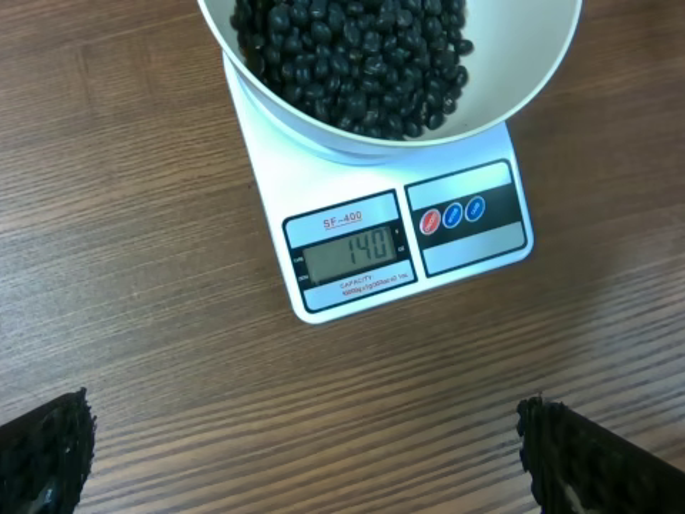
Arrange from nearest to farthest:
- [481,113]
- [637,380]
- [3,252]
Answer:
[481,113]
[3,252]
[637,380]

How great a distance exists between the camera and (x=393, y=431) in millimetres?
281

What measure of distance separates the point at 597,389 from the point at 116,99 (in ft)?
1.147

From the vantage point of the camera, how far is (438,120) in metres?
0.241

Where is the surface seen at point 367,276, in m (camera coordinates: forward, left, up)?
(0.266, -0.014, -0.011)

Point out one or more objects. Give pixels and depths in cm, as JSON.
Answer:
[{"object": "scale", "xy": [403, 291], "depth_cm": 27.1}]

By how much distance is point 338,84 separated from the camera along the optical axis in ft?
0.743

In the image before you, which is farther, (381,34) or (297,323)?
(297,323)

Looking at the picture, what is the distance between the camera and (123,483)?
0.252 metres

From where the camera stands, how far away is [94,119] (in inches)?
10.28

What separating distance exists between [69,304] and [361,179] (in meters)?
0.179

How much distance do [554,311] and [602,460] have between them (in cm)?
24.7

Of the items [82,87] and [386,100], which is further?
[82,87]

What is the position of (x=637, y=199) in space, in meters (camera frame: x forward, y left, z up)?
(0.321, -0.198, 0.039)

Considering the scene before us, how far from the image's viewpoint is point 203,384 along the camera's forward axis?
0.862 ft

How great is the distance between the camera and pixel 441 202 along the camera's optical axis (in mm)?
273

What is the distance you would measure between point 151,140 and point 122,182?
0.030 meters

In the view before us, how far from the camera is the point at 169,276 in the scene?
0.263 metres
